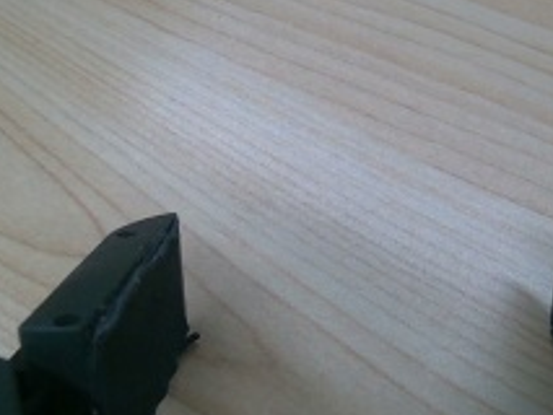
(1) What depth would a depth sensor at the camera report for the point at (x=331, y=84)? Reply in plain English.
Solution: Seen from the camera, the point at (x=331, y=84) lies at a depth of 13.4 centimeters.
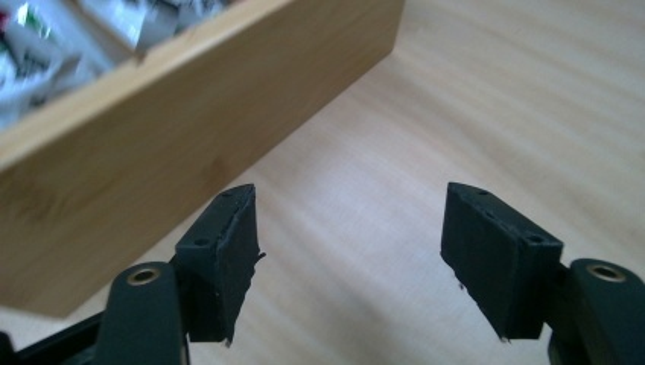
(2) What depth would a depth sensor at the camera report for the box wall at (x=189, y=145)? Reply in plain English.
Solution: Seen from the camera, the box wall at (x=189, y=145) lies at a depth of 12.8 centimeters.
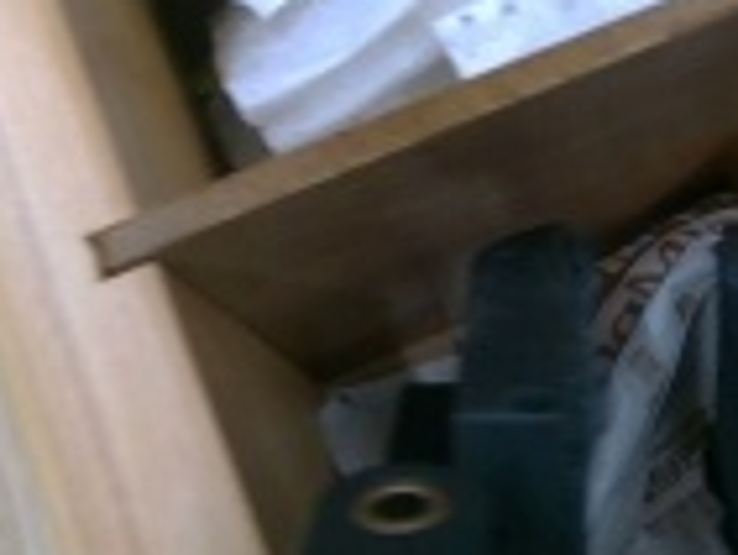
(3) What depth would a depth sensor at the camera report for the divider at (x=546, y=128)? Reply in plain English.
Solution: Seen from the camera, the divider at (x=546, y=128) lies at a depth of 8.4 centimeters.
